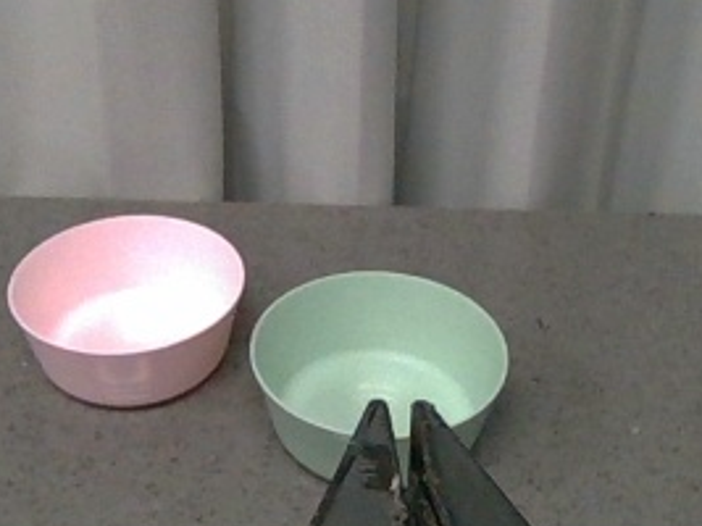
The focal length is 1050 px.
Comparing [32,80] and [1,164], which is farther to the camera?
[1,164]

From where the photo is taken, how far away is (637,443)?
1.689 ft

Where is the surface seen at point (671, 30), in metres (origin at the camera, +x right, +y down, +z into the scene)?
(0.205, -0.150, 0.676)

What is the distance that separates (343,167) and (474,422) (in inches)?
10.42

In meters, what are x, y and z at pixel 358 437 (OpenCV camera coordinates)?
(0.001, 0.016, 0.097)

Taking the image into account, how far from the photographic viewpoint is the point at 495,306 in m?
0.607

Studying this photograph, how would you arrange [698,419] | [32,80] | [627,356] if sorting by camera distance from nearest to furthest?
[698,419], [627,356], [32,80]

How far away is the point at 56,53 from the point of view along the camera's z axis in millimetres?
640

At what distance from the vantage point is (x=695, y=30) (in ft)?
2.191

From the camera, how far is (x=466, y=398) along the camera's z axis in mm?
514

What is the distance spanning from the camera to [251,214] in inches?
26.87

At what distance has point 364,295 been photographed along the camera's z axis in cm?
54.1

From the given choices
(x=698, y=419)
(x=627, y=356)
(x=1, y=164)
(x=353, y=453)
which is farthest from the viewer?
(x=1, y=164)

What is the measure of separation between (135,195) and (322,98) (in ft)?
0.472

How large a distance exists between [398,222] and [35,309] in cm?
24.6

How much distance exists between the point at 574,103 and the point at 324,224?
18.2cm

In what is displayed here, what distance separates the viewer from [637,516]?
0.477 m

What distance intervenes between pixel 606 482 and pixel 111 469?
0.227 m

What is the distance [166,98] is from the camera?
2.148 feet

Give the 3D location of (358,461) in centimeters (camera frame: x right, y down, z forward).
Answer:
(0.1, 1.7, 9.0)

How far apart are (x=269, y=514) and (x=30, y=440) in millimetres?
124
